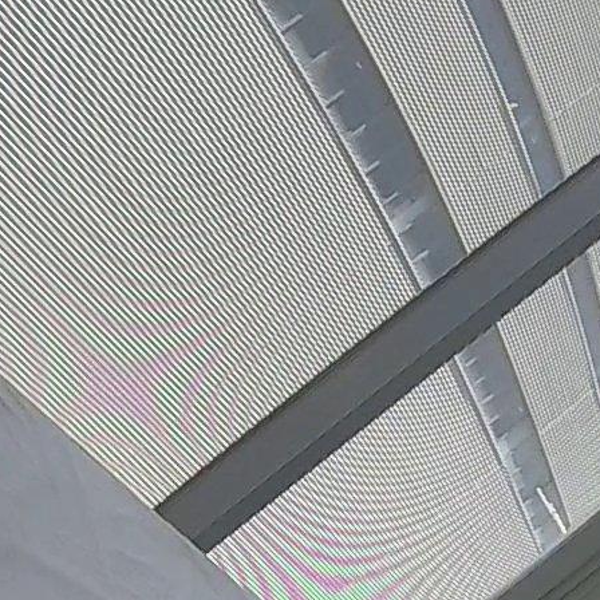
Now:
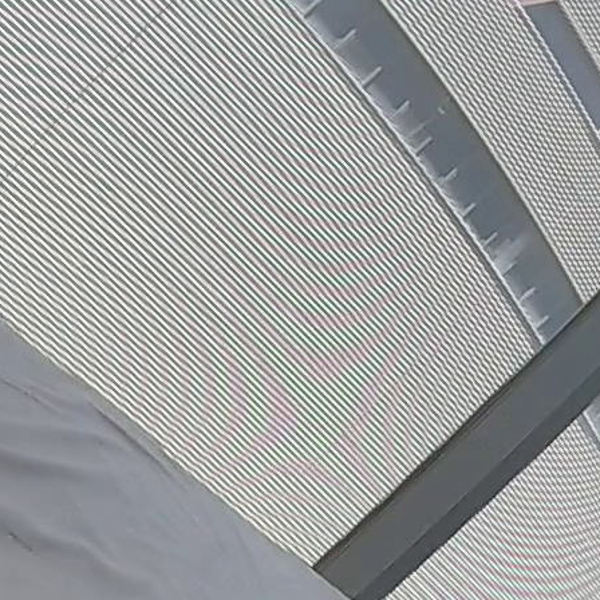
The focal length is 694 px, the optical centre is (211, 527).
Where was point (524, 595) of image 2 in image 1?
[362, 546]
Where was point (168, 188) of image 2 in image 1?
[31, 124]
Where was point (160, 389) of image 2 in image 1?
[10, 322]
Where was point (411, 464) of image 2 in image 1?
[259, 413]
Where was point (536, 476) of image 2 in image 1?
[378, 434]
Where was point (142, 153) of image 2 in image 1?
[8, 88]
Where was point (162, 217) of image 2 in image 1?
[23, 153]
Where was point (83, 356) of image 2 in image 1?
out of view
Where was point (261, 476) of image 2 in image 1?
[109, 414]
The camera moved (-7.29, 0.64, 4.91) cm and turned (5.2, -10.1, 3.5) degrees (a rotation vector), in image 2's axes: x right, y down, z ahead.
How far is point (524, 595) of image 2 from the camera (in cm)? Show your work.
In image 1: (362, 546)
Lens distortion: too large to triangulate
Depth ≈ 166.6 cm
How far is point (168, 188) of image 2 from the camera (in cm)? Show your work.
In image 1: (31, 124)
Lens distortion: too large to triangulate
Depth ≈ 107.6 cm
